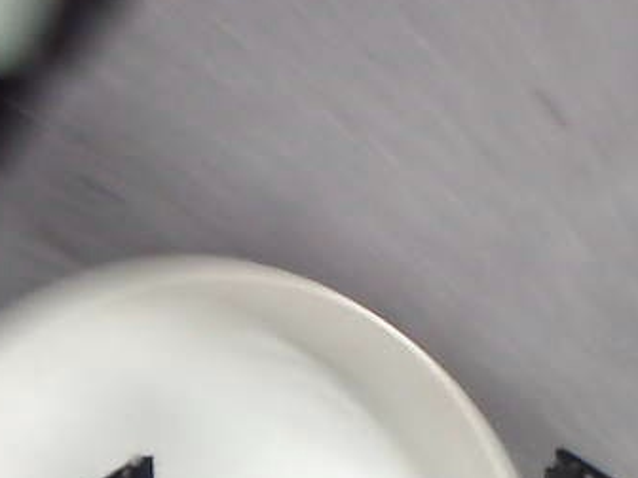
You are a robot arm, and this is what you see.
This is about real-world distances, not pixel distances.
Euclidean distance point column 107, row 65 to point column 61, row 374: 134 millimeters.
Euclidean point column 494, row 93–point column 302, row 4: 89 millimeters.
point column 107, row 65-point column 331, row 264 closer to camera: Point column 331, row 264.
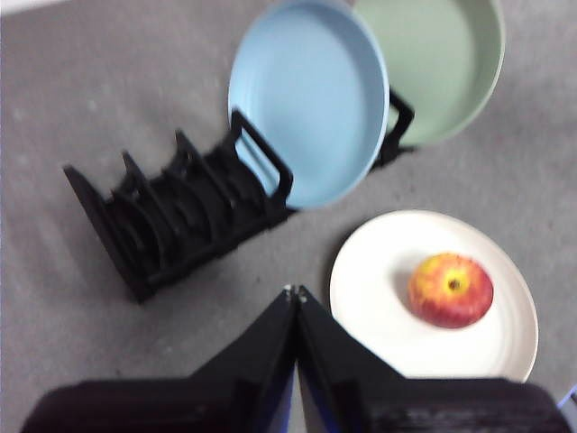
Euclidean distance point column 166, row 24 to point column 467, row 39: 419 millimeters.
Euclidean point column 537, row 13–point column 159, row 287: 772 millimeters.
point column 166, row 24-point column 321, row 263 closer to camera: Point column 321, row 263.
